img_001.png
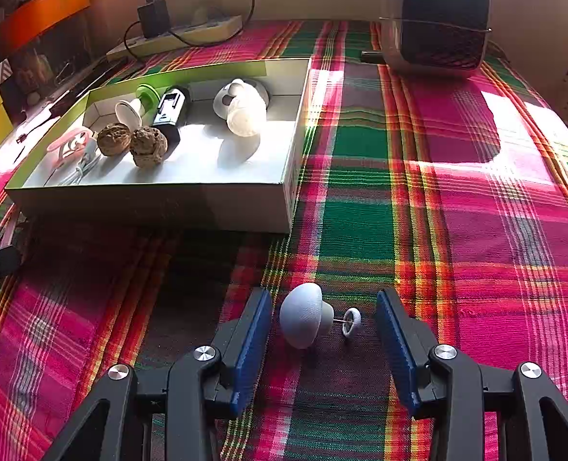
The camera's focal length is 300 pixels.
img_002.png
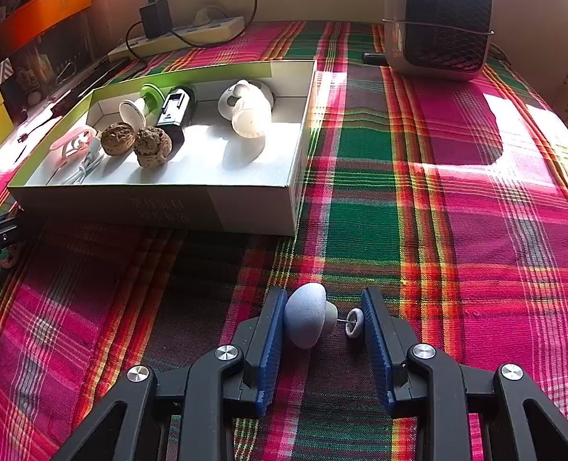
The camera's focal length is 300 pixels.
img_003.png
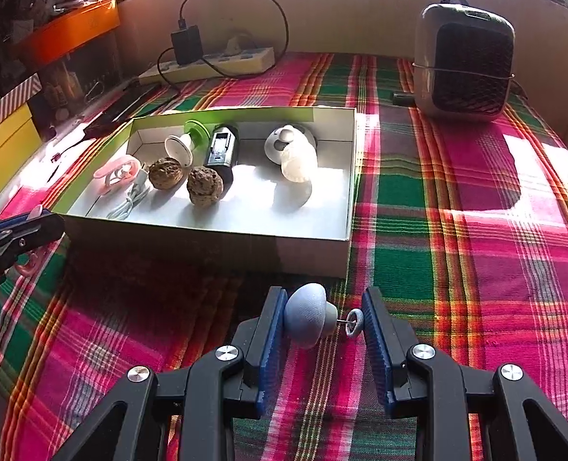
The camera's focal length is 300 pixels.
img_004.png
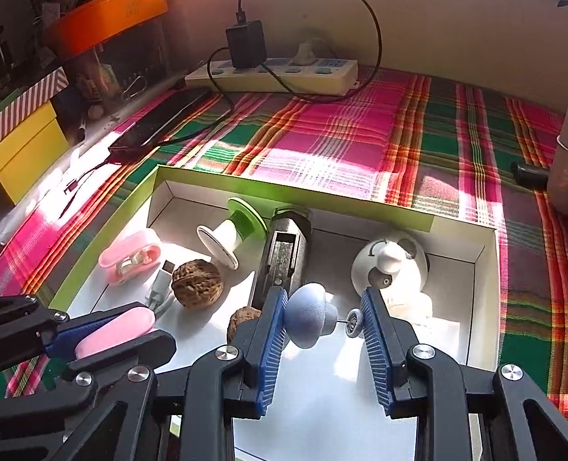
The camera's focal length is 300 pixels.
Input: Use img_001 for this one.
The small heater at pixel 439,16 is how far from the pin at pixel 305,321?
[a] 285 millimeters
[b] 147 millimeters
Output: [a] 285 millimeters
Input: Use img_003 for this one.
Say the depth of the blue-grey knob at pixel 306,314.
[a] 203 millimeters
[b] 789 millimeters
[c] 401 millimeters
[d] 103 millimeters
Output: [d] 103 millimeters
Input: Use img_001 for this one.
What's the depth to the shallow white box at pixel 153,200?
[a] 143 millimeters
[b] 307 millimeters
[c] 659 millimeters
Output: [a] 143 millimeters
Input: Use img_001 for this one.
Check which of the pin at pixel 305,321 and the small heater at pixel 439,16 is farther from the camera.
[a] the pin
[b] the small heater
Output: [b] the small heater
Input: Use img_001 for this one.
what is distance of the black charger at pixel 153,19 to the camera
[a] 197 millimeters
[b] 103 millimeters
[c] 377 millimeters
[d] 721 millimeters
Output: [c] 377 millimeters
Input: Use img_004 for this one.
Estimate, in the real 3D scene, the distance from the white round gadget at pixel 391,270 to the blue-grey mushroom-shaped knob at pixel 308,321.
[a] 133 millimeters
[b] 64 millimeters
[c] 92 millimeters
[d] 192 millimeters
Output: [b] 64 millimeters
